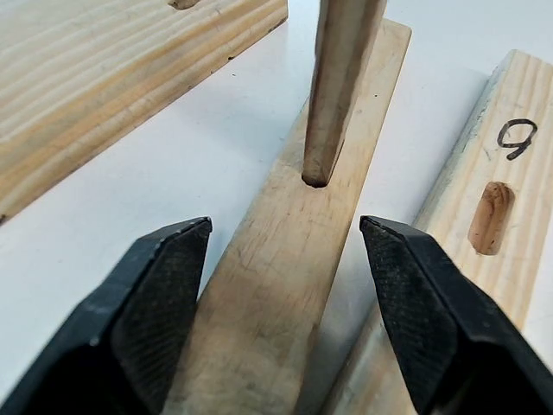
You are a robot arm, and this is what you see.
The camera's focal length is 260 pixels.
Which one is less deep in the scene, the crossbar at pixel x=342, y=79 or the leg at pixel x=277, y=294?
The crossbar.
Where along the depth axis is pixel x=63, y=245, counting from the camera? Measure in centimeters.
Approx. 10.9 cm.
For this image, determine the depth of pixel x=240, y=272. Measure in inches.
Approx. 3.5 in.
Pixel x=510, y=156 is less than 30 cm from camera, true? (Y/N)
Y.
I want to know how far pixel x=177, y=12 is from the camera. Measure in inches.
Approx. 6.1 in.
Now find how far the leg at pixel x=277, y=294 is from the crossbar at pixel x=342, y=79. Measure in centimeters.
Approx. 6.6 cm.
